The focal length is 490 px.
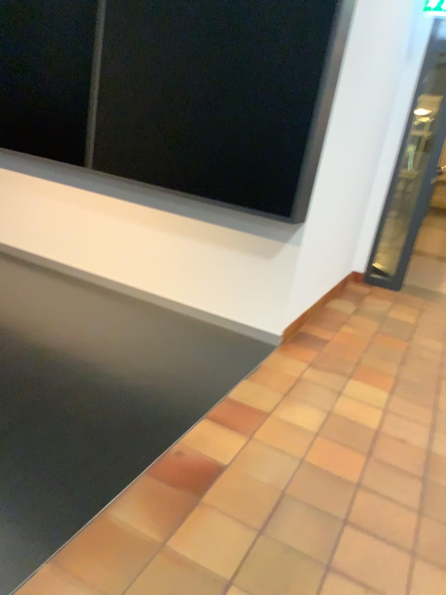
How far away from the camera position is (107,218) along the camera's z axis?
3691mm

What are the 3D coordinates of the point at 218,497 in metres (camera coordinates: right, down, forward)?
(-0.01, 0.79, 1.90)

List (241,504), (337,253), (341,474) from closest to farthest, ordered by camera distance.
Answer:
(241,504) < (341,474) < (337,253)

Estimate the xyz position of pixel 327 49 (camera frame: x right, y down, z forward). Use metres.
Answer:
(0.59, -1.35, 2.75)

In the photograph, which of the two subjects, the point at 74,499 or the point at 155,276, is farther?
the point at 155,276

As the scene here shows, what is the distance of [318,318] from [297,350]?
812 mm

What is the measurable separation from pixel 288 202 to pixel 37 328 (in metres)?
1.72

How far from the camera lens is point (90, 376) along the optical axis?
103 inches

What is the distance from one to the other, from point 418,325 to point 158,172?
2.63 meters

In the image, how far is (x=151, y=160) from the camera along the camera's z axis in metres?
3.15

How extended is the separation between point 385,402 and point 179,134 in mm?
2029

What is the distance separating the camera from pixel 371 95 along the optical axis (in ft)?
13.1

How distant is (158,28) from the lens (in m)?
2.96

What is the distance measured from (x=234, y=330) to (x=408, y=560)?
1.90 meters

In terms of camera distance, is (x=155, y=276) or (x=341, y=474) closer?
(x=341, y=474)

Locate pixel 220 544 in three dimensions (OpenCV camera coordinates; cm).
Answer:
(-1, 86, 168)

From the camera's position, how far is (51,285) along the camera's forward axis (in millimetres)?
3812

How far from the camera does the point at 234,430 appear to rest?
2.37 meters

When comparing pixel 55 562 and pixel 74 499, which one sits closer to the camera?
pixel 55 562

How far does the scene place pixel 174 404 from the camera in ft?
8.16

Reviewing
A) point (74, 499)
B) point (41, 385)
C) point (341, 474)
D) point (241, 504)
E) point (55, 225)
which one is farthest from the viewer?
point (55, 225)

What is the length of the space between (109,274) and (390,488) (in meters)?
2.48

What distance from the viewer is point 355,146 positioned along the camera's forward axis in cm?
408
